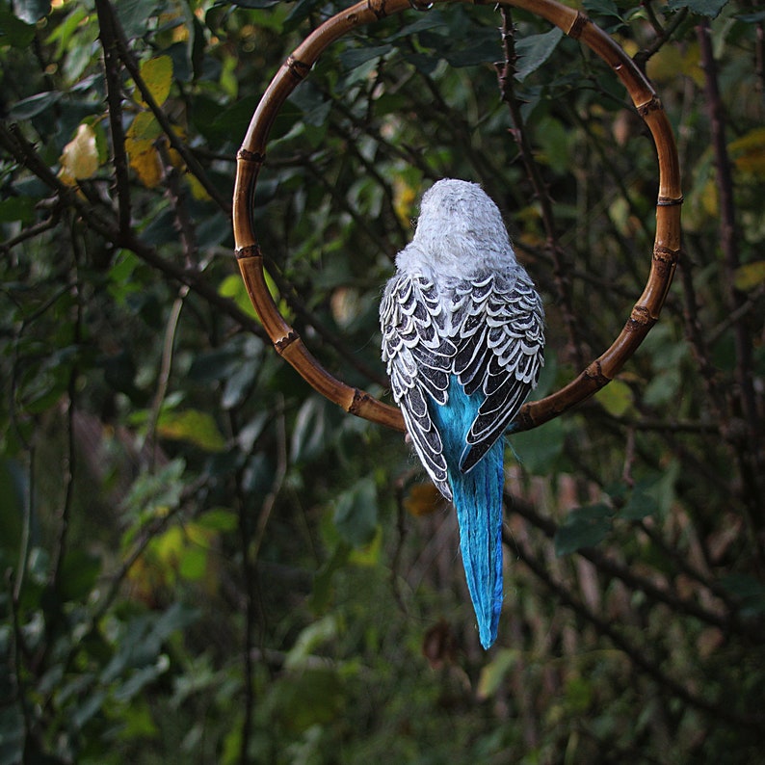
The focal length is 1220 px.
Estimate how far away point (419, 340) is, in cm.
48.3
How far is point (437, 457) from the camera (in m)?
0.472
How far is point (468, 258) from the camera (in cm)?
49.1
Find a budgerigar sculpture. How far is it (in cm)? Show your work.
Location: (464, 364)
Endpoints: (449, 179), (484, 646)
Apparent size = √((484 − 449)² + (646 − 179)²) = 468 px
Physical size ≈ 18.5 cm
Depth = focal length × physical size / apparent size = 1220 × 18.5 / 468 = 48.2 cm
